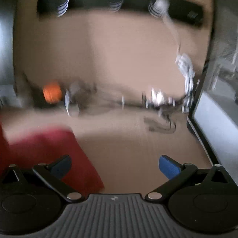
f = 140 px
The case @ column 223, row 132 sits 9.1 inches from the camera.
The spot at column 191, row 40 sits 12.4 inches from the camera.
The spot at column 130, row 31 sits 12.6 inches from the camera.
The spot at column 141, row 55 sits 14.2 inches from the camera.
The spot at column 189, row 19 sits 10.5 inches from the camera.
